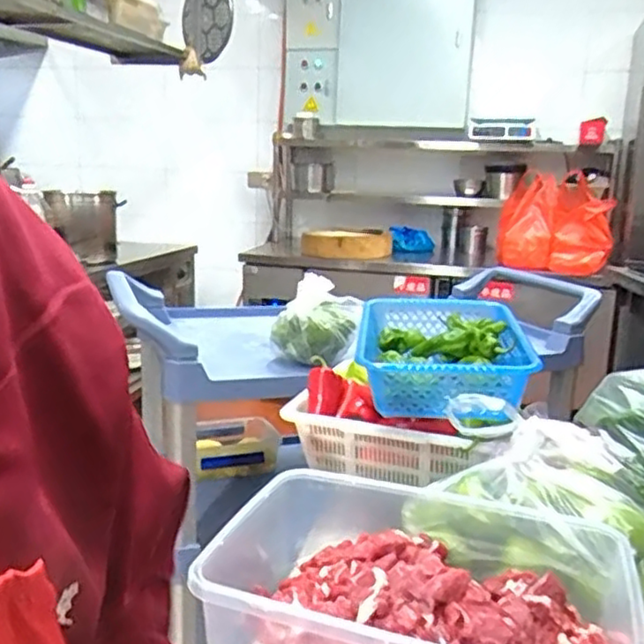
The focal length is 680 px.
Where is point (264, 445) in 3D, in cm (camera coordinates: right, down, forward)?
(-13.0, 28.0, 154.6)

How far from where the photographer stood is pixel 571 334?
142.9 cm

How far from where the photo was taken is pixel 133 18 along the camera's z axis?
232.8 cm

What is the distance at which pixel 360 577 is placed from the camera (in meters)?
0.594

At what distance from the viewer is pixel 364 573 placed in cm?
60.0

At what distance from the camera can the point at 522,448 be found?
29.66 inches

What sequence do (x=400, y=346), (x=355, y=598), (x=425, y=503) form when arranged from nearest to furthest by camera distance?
(x=355, y=598) → (x=425, y=503) → (x=400, y=346)

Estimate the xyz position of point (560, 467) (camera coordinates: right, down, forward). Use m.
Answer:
(0.257, 0.156, 0.736)

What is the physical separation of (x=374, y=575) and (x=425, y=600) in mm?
48

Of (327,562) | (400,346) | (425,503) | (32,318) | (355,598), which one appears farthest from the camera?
(400,346)

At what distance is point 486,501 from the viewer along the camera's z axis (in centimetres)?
66.6

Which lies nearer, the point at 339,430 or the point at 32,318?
the point at 32,318

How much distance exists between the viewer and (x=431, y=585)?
564mm

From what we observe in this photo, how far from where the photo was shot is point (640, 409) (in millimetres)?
812

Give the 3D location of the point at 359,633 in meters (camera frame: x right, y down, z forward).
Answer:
(0.026, 0.213, 0.467)

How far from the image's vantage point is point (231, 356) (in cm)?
139.9

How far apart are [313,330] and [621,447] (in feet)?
1.769

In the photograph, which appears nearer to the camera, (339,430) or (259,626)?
(259,626)

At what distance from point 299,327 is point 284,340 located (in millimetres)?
58

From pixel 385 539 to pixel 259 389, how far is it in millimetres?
676

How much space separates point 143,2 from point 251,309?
150.9cm

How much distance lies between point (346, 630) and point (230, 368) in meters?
0.943

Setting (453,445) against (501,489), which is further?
(453,445)
